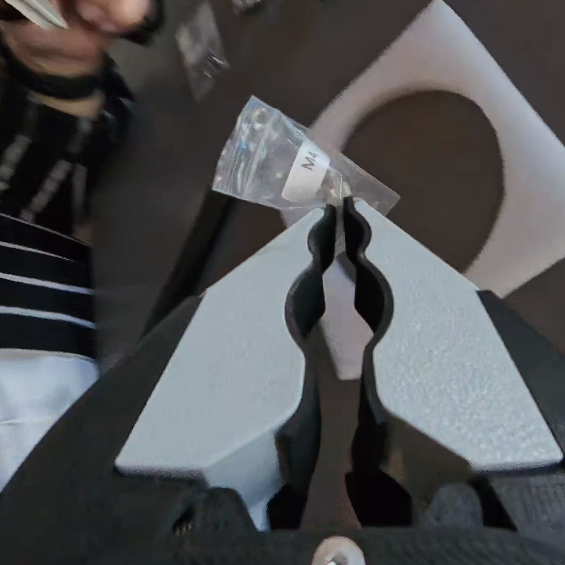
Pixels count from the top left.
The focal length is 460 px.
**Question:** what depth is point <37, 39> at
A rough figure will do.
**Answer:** 29 centimetres

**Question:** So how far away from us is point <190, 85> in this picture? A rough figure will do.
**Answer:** 34 centimetres

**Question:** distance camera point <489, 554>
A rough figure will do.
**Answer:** 5 centimetres

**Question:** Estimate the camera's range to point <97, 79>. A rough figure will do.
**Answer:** 37 centimetres

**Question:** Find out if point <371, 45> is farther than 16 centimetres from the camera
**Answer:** Yes

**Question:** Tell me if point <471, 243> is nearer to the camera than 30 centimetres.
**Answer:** Yes

